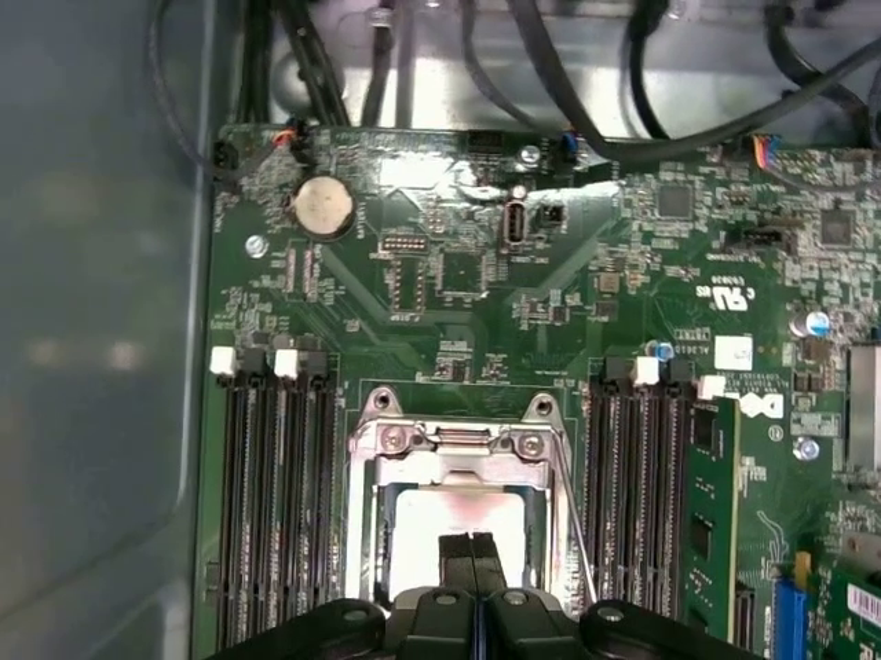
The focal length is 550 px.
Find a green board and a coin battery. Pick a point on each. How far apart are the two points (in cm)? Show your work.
Green board: pixel (454, 277), depth: about 19.1 cm
Coin battery: pixel (325, 208), depth: about 18.5 cm
Offset across the image: about 5.0 cm
Depth offset = 19.1 - 18.5 = 0.6 cm
Distance = sqrt(offset across the image^2 + depth offset^2) = sqrt(5.0^2 + 0.6^2) = 5.0 cm
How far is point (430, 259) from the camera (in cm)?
19.1
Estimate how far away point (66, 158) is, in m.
0.12
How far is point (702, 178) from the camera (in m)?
0.19
